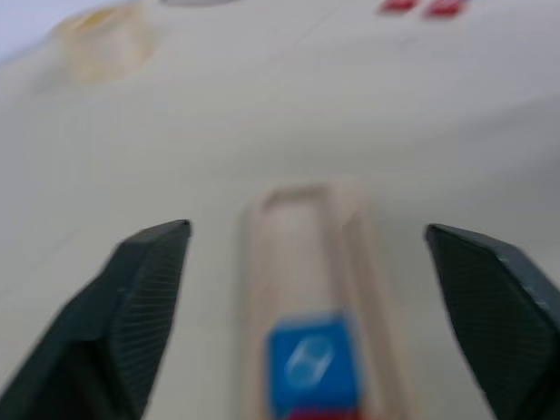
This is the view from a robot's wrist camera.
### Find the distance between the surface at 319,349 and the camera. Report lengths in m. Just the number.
0.141

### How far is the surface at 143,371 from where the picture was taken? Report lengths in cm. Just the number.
6.9

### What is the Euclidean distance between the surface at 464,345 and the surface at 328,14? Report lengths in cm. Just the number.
49.4

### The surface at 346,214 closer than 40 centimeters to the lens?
yes

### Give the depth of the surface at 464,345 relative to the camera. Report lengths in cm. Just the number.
8.2

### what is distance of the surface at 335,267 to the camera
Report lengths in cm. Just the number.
19.4

